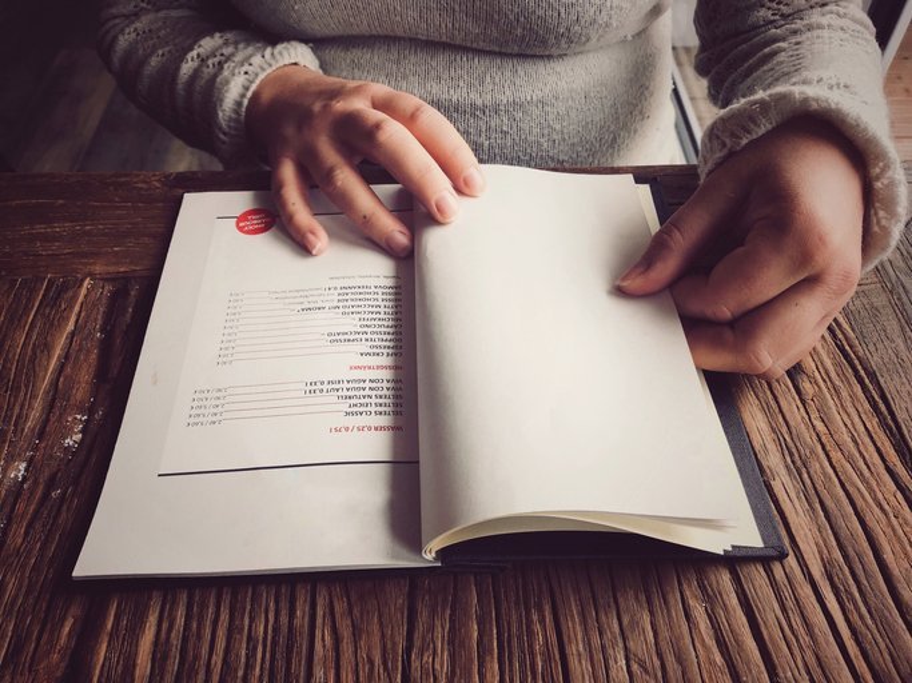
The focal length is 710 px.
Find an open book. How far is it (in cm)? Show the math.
Position in the image: (415, 396)
Edges: (127, 412), (699, 380)
Size in pixels = √((699 - 127)² + (412 - 380)²) = 573 px
Real size ≈ 29.3 cm
Distance from the camera = focal length × real size / size in pixels = 710 × 29.3 / 573 = 36.3 cm
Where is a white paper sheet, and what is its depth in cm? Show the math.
Position in the image: (242, 496)
Edges: (186, 198), (271, 571)
Size in pixels = √((271 - 186)² + (571 - 198)²) = 383 px
Real size ≈ 18.6 cm
Distance from the camera = focal length × real size / size in pixels = 710 × 18.6 / 383 = 34.5 cm
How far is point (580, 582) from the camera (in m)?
0.336
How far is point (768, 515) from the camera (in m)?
0.348
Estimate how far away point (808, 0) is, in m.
0.485
